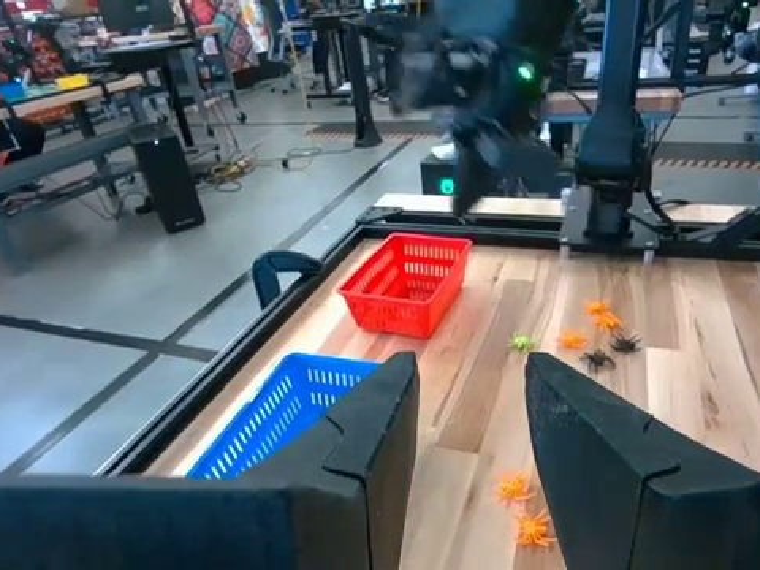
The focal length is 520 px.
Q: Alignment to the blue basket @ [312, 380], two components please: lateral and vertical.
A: Left 4.7 inches, then down 7.3 inches
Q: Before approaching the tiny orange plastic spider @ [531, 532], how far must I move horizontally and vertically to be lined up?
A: Right 2.4 inches, then down 9.0 inches
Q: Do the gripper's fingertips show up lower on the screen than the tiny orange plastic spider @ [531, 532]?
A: No
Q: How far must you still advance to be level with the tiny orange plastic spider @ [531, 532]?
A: Around 7.2 inches
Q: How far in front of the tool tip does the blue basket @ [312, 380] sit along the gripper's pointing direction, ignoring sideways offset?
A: Around 12.6 inches
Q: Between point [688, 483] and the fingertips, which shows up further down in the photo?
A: Point [688, 483]
